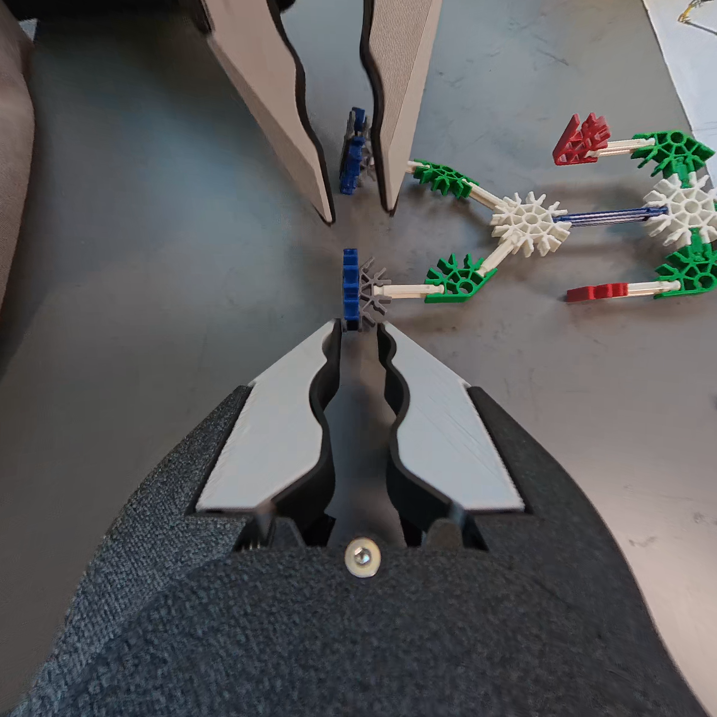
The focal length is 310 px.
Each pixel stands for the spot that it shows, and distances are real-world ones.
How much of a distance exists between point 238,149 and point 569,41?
0.22m

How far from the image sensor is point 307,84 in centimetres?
19.7

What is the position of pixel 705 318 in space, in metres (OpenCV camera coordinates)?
(0.179, -0.020, 0.158)

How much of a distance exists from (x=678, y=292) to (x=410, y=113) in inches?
5.93

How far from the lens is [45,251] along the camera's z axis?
0.18 m

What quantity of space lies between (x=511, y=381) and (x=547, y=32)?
232mm

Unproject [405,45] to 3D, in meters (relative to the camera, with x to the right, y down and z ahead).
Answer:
(0.015, -0.096, 0.096)

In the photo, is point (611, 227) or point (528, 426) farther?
point (611, 227)

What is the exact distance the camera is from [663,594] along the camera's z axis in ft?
0.44

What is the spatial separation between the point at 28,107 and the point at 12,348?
0.457 feet

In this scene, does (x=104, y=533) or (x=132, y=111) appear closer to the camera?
(x=104, y=533)

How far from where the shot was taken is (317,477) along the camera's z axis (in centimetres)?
7.0

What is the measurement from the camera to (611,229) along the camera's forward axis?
17.0 centimetres

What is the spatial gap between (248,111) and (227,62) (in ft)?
0.38

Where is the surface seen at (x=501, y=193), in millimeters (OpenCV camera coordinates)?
(82, -94, 177)

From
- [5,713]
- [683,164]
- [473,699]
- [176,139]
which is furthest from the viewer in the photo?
[176,139]

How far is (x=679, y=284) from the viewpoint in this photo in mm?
147

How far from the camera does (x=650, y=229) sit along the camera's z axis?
15.8 centimetres

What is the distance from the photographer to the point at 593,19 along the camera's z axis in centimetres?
20.1

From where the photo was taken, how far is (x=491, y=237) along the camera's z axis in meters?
0.17

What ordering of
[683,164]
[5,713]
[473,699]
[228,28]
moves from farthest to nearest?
[683,164] > [5,713] > [228,28] > [473,699]

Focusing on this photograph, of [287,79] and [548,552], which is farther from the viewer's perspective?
[287,79]

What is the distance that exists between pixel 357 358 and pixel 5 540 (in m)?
0.18
